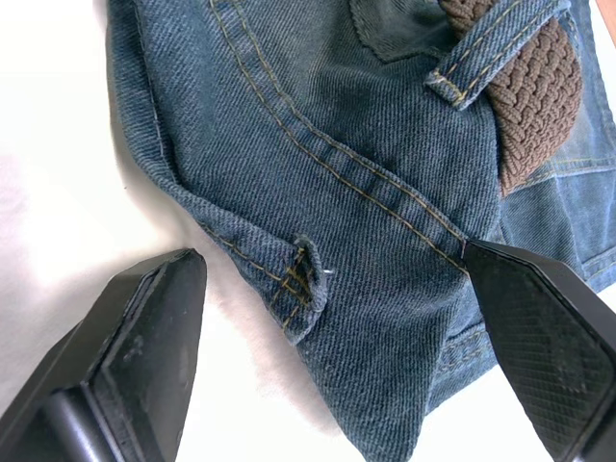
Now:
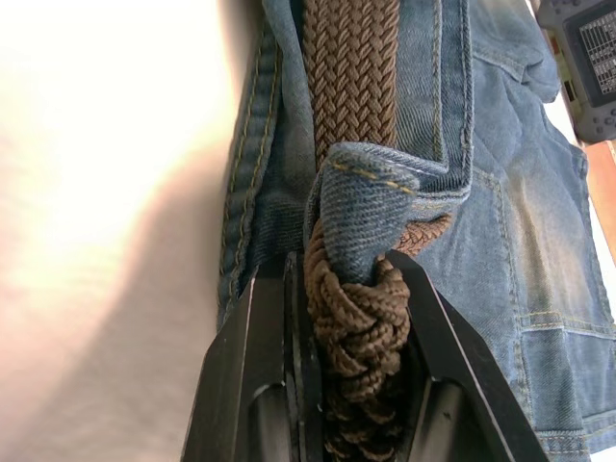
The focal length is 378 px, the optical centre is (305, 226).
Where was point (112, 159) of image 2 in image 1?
out of view
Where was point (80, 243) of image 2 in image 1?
out of view
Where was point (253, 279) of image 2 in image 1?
on the gripper
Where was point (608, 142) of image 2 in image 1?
out of view
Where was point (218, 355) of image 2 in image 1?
on the gripper
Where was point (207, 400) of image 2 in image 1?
on the gripper
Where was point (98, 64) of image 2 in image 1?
out of view
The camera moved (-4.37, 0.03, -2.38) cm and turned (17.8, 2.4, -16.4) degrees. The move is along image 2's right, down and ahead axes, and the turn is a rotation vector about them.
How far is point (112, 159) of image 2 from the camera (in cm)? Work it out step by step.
In image 1: out of view, so can't triangulate
Estimated depth ~ 9.3 cm
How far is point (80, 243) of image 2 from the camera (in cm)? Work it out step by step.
In image 1: out of view, so can't triangulate
Estimated depth ~ 8.4 cm
